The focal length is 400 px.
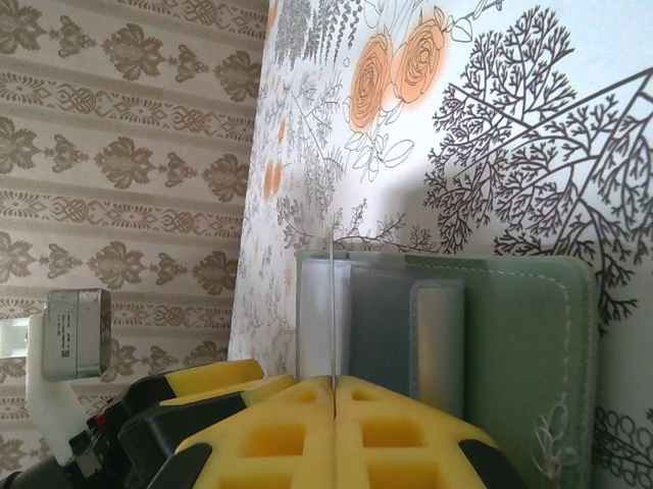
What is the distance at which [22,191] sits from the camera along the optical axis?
49.9 cm

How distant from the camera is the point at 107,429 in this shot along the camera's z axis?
0.197 metres

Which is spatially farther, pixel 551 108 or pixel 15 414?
pixel 15 414

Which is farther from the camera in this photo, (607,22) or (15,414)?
(15,414)

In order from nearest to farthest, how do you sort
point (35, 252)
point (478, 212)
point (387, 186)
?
point (478, 212)
point (387, 186)
point (35, 252)

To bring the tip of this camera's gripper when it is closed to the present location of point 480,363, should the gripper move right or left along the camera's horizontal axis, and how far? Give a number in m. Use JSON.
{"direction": "right", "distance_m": 0.028}

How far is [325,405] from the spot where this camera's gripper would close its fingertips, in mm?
19

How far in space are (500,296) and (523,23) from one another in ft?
0.205

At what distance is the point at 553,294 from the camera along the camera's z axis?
0.210 feet

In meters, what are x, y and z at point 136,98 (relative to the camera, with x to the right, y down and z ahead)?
(-0.254, -0.192, 0.518)

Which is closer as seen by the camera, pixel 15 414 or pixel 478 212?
pixel 478 212

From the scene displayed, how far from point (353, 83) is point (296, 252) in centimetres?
11.0

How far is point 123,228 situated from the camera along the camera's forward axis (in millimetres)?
544

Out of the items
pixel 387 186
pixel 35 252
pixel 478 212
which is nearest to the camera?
pixel 478 212

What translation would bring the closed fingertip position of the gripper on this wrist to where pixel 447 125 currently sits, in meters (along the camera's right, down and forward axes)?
(0.032, -0.069, 0.020)

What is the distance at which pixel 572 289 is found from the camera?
6.3 cm

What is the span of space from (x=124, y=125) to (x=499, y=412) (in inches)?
22.45

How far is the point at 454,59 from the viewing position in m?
0.113

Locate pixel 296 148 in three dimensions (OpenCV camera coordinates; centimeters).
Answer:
(-2.3, -6.7, 27.9)

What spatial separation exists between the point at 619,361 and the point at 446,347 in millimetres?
29

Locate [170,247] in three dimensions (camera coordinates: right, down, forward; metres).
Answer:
(-0.227, 0.004, 0.568)

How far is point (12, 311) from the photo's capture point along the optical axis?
521 mm

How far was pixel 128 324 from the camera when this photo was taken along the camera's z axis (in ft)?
1.870

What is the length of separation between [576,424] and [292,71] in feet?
1.026

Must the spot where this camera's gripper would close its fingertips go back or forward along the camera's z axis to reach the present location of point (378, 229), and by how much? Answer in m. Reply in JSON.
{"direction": "forward", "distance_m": 0.056}

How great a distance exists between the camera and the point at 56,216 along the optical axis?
1.694 feet

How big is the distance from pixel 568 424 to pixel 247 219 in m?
0.438
